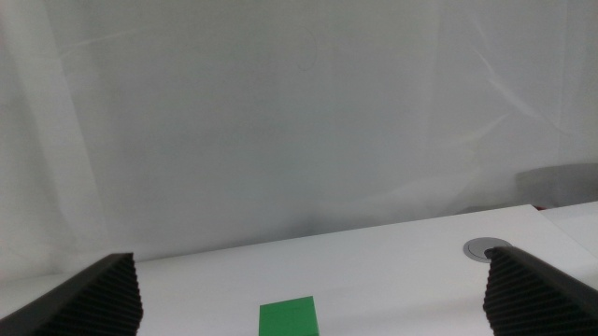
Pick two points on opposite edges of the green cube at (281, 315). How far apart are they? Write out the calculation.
True span ≈ 5.2 cm
Edge pixels: (259, 315), (316, 315)
Span in the image = 316 − 259 = 57 px
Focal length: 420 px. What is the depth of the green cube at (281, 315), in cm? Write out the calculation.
Depth = focal length × true span ÷ span in the image = 420 × 5.2 ÷ 57 = 38.3 cm
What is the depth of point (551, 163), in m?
0.65
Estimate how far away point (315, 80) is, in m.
0.56
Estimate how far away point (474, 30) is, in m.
0.56
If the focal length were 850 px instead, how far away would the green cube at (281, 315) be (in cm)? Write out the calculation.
Depth = focal length × true span ÷ span in the image = 850 × 5.2 ÷ 57 = 77.5 cm
